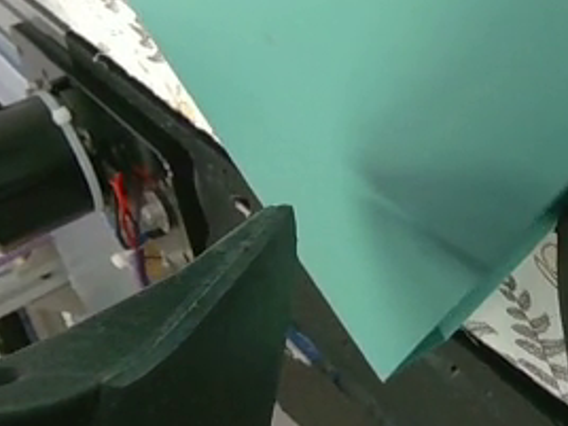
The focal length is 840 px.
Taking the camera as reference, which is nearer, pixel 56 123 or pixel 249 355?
pixel 249 355

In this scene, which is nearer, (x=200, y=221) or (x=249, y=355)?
(x=249, y=355)

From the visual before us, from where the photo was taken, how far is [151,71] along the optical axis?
0.32 metres

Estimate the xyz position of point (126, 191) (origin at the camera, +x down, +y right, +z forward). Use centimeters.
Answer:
(-1.1, -7.0, 40.0)

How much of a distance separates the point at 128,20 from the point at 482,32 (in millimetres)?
203

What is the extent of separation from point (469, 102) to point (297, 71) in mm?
49

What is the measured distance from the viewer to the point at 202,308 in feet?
0.32

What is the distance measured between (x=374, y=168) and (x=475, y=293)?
0.109 ft

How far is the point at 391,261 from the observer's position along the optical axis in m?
0.18

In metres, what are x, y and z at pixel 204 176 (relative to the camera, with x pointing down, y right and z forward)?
(-0.015, -0.030, 0.332)

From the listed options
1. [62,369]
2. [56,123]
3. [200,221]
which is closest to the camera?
[62,369]

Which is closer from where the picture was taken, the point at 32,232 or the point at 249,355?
the point at 249,355

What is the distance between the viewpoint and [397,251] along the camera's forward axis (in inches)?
7.10

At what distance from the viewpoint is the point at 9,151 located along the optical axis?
386mm

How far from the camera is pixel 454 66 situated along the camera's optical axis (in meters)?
0.14

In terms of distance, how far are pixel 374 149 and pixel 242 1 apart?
0.05 m

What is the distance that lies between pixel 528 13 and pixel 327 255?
92 millimetres

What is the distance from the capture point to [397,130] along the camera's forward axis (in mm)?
164

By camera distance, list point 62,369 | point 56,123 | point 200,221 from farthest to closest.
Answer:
point 56,123, point 200,221, point 62,369

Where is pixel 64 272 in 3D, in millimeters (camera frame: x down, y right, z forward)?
(47, -179, 747)

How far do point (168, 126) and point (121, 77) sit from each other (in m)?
0.04

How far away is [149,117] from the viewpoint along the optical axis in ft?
1.16

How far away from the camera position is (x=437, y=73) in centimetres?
14.8
